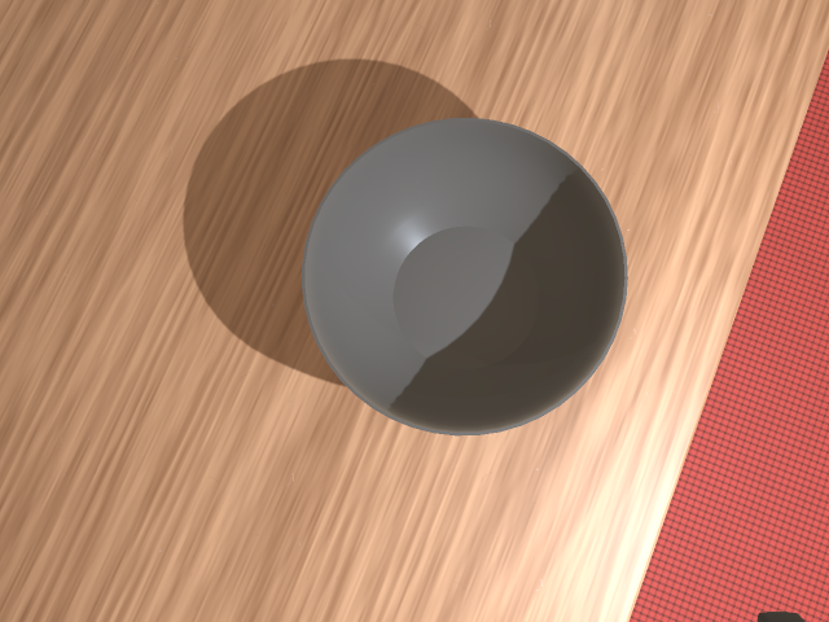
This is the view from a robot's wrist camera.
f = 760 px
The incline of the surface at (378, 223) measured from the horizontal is 48 deg.
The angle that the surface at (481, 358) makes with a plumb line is 90 deg.
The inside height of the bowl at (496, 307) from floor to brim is 2.8 inches.
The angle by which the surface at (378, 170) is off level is 75 deg.
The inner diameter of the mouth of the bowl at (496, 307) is 7.0 inches.
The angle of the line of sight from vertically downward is 11 deg.
